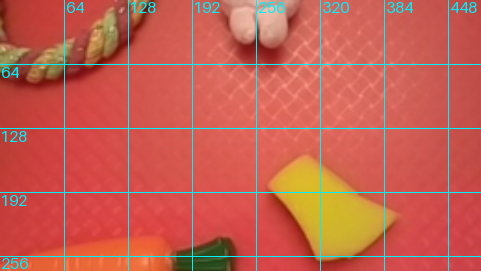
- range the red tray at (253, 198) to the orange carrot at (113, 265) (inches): 3
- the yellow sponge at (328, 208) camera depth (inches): 10
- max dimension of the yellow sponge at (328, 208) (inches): 2
